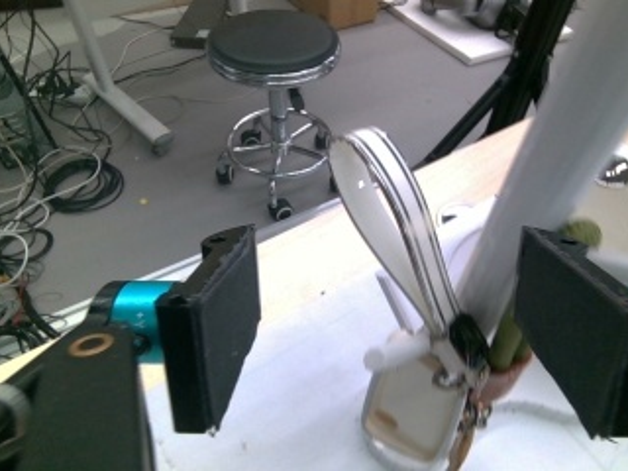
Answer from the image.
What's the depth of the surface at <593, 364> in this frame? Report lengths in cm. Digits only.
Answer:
7
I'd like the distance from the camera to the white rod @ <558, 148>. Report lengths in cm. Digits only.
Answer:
9
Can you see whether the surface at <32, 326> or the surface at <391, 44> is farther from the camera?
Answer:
surface at <391, 44>
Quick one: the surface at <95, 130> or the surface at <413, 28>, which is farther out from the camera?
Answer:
surface at <413, 28>
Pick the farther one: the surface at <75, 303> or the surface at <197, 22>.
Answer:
surface at <197, 22>
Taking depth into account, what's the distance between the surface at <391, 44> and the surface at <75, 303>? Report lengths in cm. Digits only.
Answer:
169
